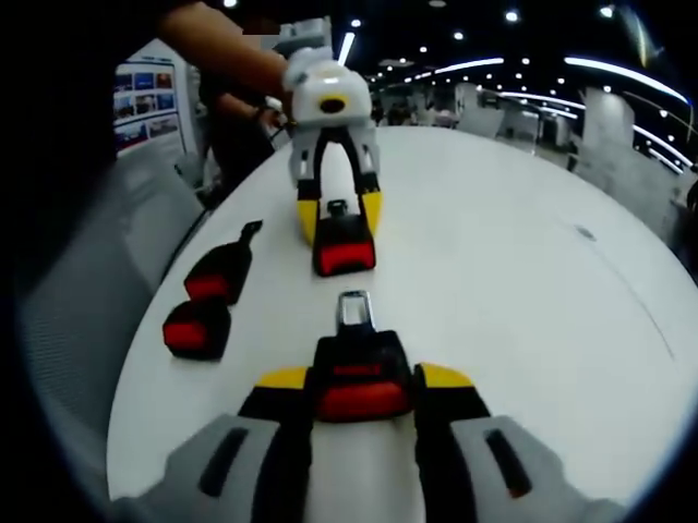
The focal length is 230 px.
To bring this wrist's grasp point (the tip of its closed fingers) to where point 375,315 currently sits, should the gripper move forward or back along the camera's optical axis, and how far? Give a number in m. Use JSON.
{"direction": "forward", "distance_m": 0.039}

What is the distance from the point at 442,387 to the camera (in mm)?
82

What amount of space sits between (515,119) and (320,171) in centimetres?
609.7

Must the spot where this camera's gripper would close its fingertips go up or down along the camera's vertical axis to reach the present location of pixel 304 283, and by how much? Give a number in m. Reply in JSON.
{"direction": "up", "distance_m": 0.049}

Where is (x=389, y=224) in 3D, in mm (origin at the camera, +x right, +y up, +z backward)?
(39, 51, -266)

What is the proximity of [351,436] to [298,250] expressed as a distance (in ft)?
0.610

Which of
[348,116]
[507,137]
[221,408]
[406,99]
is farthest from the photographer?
[406,99]

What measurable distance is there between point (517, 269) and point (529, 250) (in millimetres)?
52

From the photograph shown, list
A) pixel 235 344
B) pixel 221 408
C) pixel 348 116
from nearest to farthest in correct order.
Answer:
pixel 221 408
pixel 235 344
pixel 348 116

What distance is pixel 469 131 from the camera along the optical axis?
1.230 meters

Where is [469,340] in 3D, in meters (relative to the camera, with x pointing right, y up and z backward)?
(0.077, -0.049, -0.139)

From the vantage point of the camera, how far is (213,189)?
1.526m

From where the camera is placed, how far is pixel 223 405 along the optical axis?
109mm

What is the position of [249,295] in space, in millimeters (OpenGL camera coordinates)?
(-95, -24, -187)

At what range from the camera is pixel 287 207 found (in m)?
0.332

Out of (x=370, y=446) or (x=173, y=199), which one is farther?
(x=173, y=199)

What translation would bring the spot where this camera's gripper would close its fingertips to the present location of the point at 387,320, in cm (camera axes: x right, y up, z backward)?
(1.8, 2.5, -3.4)

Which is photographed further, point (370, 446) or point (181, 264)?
point (181, 264)

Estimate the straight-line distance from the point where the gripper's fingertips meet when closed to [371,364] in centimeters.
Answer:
2.4

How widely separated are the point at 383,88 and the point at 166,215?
6.612m

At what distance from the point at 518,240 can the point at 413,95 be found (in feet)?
21.165

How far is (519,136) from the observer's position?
12.013ft

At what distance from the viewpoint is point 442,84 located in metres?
4.195

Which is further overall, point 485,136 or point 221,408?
point 485,136

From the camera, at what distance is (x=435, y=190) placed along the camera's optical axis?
354 millimetres

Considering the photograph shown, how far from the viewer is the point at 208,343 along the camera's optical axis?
0.419 ft

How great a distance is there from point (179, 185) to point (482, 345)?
1.584 feet
